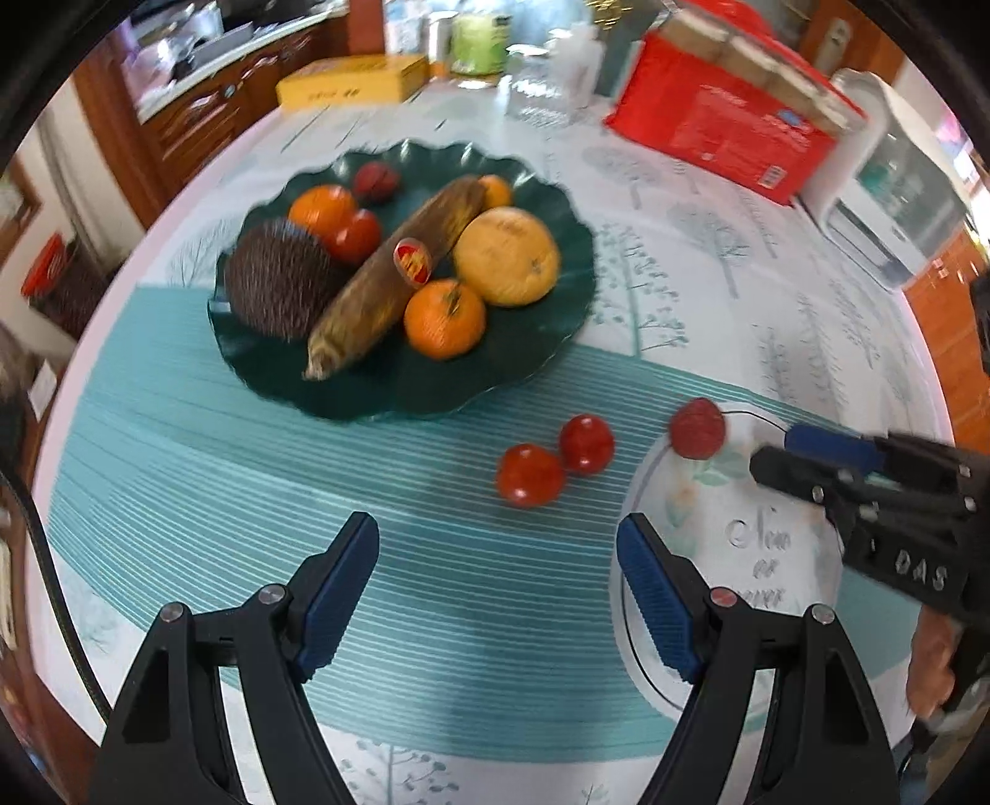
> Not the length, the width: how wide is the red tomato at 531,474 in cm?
3.0
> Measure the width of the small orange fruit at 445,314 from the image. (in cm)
3.9
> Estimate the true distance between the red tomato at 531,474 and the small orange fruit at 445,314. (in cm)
8.1
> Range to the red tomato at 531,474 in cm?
16.0
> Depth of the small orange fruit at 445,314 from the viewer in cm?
16.9
